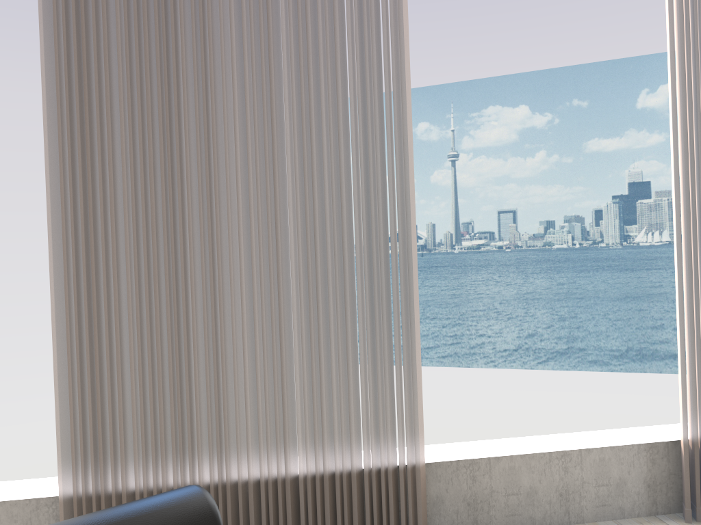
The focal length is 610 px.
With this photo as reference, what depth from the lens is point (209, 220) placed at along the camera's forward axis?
1854 mm

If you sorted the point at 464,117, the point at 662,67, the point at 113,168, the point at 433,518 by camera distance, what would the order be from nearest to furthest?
1. the point at 113,168
2. the point at 433,518
3. the point at 662,67
4. the point at 464,117

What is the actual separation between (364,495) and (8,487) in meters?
1.15

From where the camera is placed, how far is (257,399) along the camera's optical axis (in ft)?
6.15

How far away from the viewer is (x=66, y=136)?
181 centimetres

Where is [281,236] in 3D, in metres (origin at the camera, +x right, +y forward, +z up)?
(-0.21, 1.89, 0.08)

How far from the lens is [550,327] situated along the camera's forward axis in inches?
1168

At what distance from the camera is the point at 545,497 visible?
6.89 ft

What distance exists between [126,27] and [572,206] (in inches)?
1169

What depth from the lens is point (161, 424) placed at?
72.2 inches

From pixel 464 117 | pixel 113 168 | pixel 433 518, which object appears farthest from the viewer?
pixel 464 117

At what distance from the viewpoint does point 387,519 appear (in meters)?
1.95

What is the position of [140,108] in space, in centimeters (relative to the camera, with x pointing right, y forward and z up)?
(-63, 182, 46)

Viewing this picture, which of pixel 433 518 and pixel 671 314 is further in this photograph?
pixel 671 314

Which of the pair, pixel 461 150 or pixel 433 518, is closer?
pixel 433 518

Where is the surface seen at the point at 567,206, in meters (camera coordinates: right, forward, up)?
(10.45, 29.29, 2.69)

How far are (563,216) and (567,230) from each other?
2.27ft

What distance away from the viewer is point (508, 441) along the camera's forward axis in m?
2.23

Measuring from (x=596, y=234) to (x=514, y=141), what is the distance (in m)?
5.99

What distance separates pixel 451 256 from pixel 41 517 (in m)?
30.2

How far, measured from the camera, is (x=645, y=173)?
28000mm

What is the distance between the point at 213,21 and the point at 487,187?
29873 millimetres

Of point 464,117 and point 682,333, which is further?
point 464,117
